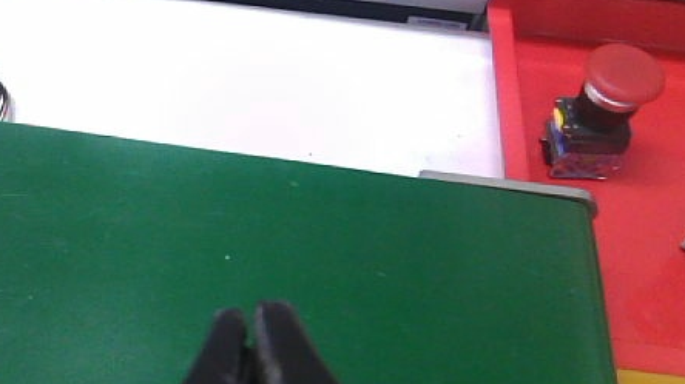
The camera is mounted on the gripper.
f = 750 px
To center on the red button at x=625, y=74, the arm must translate right.
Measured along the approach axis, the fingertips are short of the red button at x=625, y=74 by 26 centimeters.
